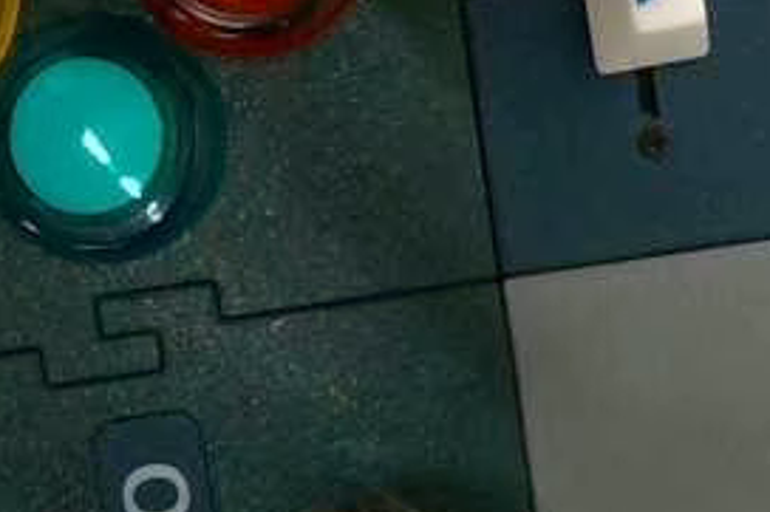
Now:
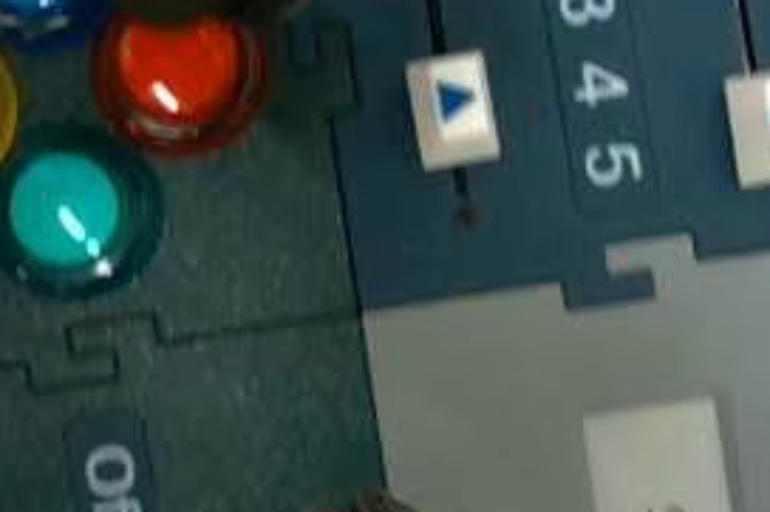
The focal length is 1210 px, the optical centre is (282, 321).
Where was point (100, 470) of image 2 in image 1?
[142, 495]
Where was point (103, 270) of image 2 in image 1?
[142, 220]
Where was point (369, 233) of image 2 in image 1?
[515, 166]
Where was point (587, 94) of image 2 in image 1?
out of view
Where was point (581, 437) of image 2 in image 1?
out of view
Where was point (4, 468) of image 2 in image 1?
[12, 489]
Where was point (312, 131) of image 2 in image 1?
[436, 21]
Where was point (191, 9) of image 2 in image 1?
out of view
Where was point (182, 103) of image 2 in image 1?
out of view
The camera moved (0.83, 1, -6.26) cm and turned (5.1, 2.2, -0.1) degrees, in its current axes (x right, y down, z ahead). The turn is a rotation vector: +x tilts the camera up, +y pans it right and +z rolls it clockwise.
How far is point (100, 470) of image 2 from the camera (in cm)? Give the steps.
Same point in image 1: (142, 495)
Lens distortion: small
Without the rotation = (142, 495) rotated by (-5.1, -2.2, 0.1) degrees = (91, 608)
Parallax in y = 608 - 470 = 138 px
Pixels from centre = 608 - 321 = 287 px
Depth = (focal length * move down - pixels from centre * move ahead) / parallax = (1210 * 1 - 287 * (-6.26)) / 138 = (1210 - (-1796.62)) / 138 = 3006.62 / 138 = 21.8 cm
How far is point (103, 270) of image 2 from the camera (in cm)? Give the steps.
Same point in image 1: (142, 220)
Lens distortion: small
Without the rotation = (142, 220) rotated by (-5.1, -2.2, 0.1) degrees = (95, 327)
Parallax in y = 327 - 270 = 57 px
Pixels from centre = 327 - 321 = 6 px
Depth = (focal length * move down - pixels from centre * move ahead) / parallax = (1210 * 1 - 6 * (-6.26)) / 57 = (1210 - (-37.56)) / 57 = 1247.56 / 57 = 21.9 cm
